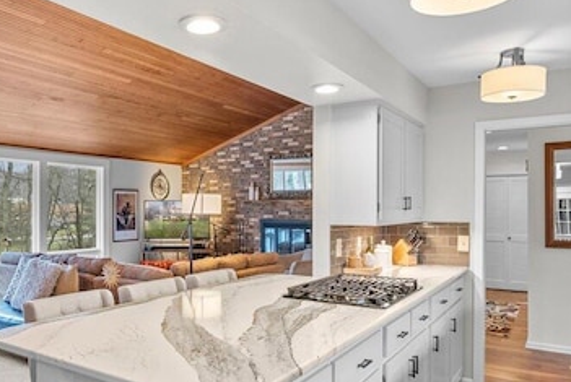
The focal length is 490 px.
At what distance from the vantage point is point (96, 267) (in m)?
4.86

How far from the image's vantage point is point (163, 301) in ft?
7.81

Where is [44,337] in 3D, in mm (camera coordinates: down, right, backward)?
(528, -869, -1624)

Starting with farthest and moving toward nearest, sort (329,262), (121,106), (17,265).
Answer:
(121,106) → (17,265) → (329,262)

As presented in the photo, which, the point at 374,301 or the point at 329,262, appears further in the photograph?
the point at 329,262

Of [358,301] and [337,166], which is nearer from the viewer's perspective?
[358,301]

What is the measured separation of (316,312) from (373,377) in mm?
350

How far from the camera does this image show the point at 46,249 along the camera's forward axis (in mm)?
7432

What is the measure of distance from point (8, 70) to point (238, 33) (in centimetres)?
387

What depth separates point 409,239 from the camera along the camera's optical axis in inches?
181

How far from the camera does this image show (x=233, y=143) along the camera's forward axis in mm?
9674

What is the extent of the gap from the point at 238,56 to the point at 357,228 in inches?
80.8

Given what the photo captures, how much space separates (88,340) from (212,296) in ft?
3.37

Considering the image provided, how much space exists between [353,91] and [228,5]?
161 cm

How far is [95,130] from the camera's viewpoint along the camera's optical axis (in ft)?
23.6

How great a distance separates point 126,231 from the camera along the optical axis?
881 centimetres

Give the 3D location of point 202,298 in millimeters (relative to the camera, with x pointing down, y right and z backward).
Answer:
(570, -444, -2531)

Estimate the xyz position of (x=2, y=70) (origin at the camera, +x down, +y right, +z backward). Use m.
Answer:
(-1.27, -2.97, -4.87)

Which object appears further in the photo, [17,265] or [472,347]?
[17,265]

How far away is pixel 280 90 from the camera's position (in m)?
3.25

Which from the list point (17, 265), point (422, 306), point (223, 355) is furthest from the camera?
point (17, 265)

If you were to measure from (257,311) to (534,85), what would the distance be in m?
2.14

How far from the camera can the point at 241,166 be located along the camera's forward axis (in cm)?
953
